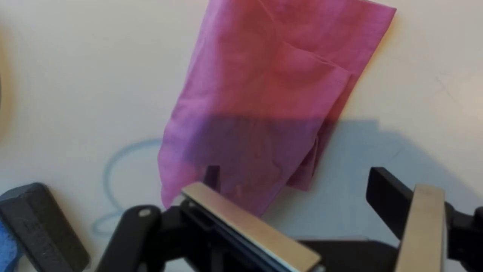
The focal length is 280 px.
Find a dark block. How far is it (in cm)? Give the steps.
Pixel: (45, 226)
Edge pixels: (20, 246), (65, 218)
Apparent size = √((65 − 20)² + (246 − 218)²) = 53 px
Real size ≈ 6.1 cm
Depth = focal length × real size / apparent size = 280 × 6.1 / 53 = 32.2 cm
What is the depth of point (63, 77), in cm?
27.7
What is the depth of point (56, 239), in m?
0.327
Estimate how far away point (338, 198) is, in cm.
29.6
